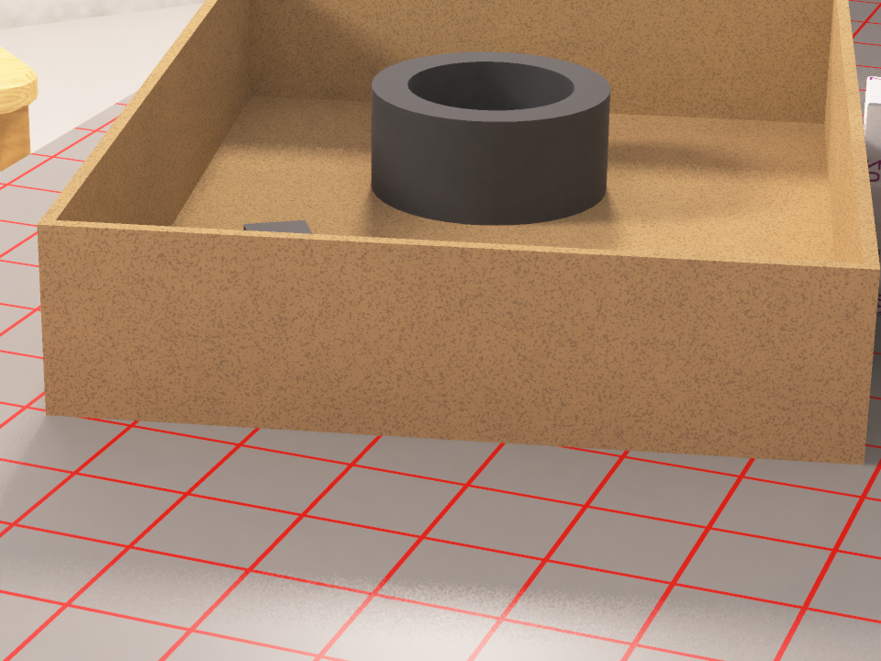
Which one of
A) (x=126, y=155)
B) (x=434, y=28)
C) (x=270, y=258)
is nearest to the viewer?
(x=270, y=258)

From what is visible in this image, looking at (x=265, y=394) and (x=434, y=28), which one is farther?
(x=434, y=28)

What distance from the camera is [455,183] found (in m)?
1.154

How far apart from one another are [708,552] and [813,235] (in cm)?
31.0

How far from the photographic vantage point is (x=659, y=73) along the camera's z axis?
130.3cm

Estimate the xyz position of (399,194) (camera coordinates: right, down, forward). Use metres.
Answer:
(-0.018, -0.061, 1.173)

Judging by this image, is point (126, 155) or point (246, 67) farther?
point (246, 67)

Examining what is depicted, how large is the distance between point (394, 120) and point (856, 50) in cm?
37.3

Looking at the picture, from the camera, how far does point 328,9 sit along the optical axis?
131.0 cm

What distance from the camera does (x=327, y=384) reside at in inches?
37.50

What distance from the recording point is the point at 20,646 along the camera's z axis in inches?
31.85

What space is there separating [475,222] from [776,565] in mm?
331

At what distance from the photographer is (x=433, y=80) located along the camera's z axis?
1.218 metres

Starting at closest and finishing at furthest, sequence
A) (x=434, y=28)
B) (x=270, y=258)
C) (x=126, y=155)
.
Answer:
(x=270, y=258), (x=126, y=155), (x=434, y=28)

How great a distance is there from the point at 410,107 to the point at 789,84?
0.768 feet

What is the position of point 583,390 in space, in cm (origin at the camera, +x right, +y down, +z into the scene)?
(5.1, 2.2, 94.2)

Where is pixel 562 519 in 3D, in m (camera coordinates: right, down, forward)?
(0.042, 0.065, 0.897)

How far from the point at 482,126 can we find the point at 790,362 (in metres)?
0.258

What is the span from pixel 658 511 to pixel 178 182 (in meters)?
0.347

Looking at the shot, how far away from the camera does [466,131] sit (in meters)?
1.144

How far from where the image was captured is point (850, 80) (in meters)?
1.123

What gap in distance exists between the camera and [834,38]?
124.4 cm
